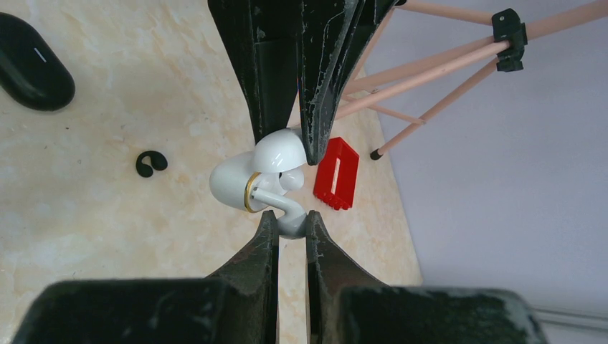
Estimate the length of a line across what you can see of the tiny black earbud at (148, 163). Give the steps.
True size: about 2.5 cm
Edge pixels: (136, 169), (163, 156)
Size in pixels = sqrt((163 - 136)^2 + (169 - 156)^2) = 30 px
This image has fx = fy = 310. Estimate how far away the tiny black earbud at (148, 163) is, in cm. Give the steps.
Depth = focal length * true size / size in pixels = 310 * 2.5 / 30 = 25.8 cm
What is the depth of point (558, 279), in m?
0.63
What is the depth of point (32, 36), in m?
0.21
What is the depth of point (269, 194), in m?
0.14
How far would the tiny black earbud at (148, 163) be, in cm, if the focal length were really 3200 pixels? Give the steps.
Depth = focal length * true size / size in pixels = 3200 * 2.5 / 30 = 266.7 cm
